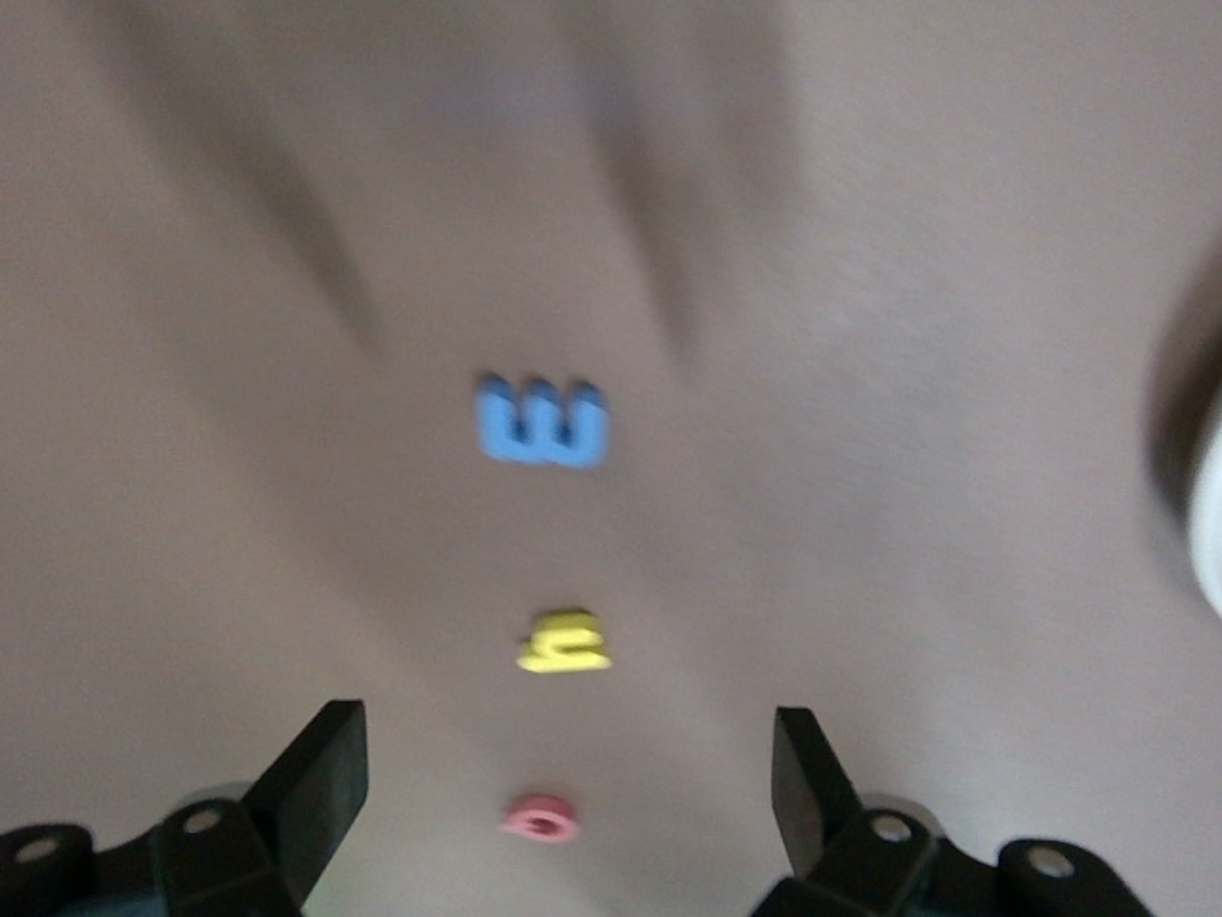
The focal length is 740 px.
**Question:** Am I right that the blue m-shaped letter is wider than 1 cm?
**Answer:** Yes

**Question:** How far does the blue m-shaped letter lie from the point of view of this shot? Give it in cm.
**Answer:** 23.1

**Question:** Can u tell how long the blue m-shaped letter is
Give it in cm.
**Answer:** 3.9

